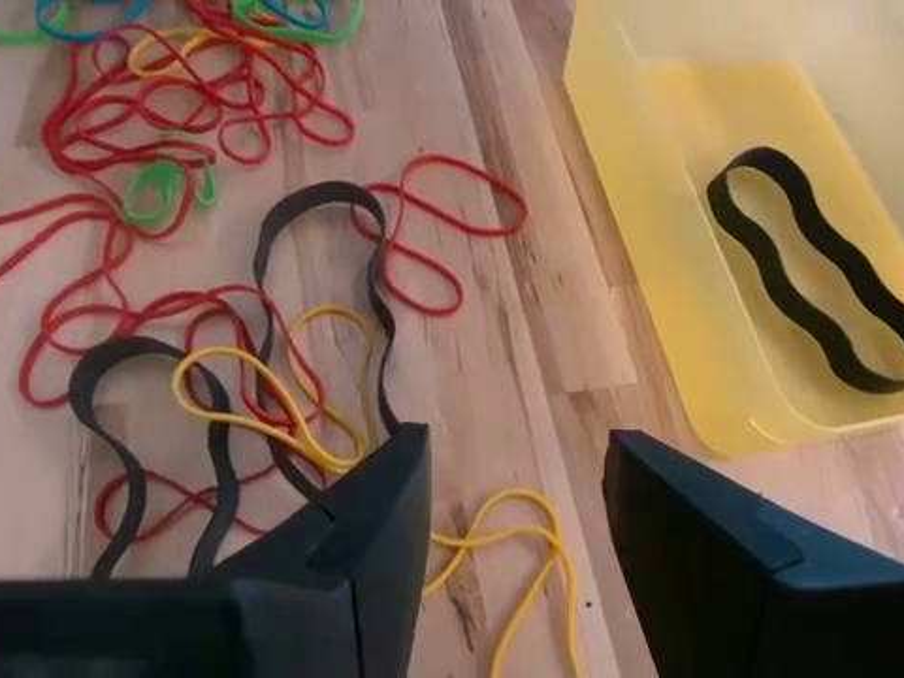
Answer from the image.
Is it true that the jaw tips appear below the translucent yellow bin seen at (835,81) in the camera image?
Yes.
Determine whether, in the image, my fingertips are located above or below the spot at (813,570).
In the image, the fingertips are above the spot at (813,570).
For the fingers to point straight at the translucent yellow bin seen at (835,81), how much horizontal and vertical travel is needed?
Lining the jaws up with the translucent yellow bin seen at (835,81) requires a translation of 213 millimeters right and 74 millimeters up.
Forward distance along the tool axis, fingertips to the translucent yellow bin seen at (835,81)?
The along-axis distance from the fingertips to the translucent yellow bin seen at (835,81) works out to 307 millimeters.
